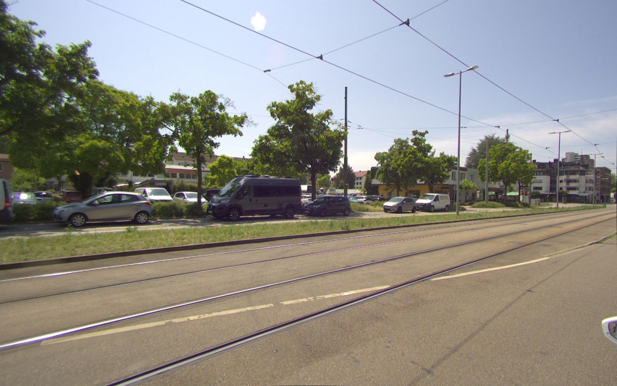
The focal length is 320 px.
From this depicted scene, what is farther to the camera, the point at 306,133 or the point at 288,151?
the point at 288,151

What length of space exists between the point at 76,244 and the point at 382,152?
42278 millimetres

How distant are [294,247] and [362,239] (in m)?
2.79

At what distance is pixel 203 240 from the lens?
8741 millimetres

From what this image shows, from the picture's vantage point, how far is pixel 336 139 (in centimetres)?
2300

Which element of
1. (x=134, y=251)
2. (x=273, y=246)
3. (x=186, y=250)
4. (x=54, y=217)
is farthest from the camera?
(x=54, y=217)

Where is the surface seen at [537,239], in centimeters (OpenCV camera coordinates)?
(808, 153, 1130)

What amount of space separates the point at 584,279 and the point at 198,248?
27.7 feet

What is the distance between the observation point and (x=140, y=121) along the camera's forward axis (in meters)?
38.1

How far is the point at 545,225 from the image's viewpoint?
17.4 metres

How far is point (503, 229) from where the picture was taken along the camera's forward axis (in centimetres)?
1450

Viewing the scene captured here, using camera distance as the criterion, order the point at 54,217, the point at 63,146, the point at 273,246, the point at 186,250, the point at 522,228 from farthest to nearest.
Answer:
the point at 63,146 > the point at 522,228 > the point at 54,217 > the point at 273,246 > the point at 186,250

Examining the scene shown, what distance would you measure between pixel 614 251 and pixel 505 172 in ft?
171

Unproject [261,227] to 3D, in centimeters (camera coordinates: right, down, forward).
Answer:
(-176, 109, 1125)

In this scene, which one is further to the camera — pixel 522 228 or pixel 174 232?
pixel 522 228

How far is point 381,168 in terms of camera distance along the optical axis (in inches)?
1757

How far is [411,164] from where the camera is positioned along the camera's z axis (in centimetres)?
3741

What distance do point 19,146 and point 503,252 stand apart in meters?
41.3

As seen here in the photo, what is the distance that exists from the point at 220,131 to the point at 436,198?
2457cm

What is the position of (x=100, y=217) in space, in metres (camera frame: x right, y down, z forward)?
(-9.43, 0.96, 14.15)

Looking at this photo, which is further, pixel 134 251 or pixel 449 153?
pixel 449 153

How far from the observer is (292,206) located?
21.1 metres

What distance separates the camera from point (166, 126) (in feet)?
61.3
